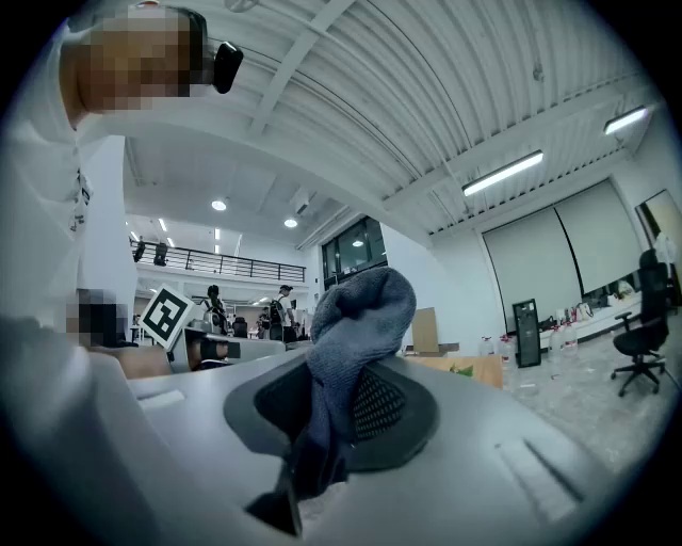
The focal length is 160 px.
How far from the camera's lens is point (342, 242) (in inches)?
287.70

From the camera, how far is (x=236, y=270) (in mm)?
6619

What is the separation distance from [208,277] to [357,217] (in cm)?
667.1

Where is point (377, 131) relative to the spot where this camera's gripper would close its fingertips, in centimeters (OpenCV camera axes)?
(41.8, -149.1, 124.3)

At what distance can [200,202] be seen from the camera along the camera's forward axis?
5070 mm

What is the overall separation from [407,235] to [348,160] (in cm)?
199.7

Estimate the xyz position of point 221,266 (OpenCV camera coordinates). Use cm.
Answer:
(-516.5, -17.1, 621.5)

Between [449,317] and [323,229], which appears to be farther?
[323,229]

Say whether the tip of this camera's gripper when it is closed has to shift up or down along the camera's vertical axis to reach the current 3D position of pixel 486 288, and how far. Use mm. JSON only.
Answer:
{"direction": "down", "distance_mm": 332}

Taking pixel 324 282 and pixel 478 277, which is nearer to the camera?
pixel 478 277

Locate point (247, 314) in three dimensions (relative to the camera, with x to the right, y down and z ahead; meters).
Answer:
(-4.607, 2.249, 7.450)

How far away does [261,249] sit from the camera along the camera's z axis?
303.29 inches

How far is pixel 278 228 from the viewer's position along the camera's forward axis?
789.1 cm

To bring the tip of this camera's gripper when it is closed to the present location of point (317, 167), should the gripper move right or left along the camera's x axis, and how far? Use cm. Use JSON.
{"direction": "left", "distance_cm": 22.7}

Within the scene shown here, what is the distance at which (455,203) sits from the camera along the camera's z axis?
250.5 centimetres

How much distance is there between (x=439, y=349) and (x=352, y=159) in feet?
13.44

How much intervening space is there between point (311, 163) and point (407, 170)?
1.26 metres

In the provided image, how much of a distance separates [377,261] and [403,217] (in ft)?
9.13

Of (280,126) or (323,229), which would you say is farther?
(323,229)

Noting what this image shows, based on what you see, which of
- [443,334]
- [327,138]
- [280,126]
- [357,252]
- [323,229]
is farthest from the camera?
[323,229]

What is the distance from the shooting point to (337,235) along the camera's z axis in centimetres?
752.2

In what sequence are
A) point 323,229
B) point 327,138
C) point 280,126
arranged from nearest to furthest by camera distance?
point 280,126 → point 327,138 → point 323,229

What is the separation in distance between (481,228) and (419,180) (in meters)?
2.25

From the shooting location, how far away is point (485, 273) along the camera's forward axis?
2.70m

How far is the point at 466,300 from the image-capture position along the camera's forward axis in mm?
2939

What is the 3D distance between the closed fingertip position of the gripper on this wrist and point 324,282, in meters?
7.76

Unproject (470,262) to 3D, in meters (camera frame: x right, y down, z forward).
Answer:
(2.923, -0.157, 2.981)
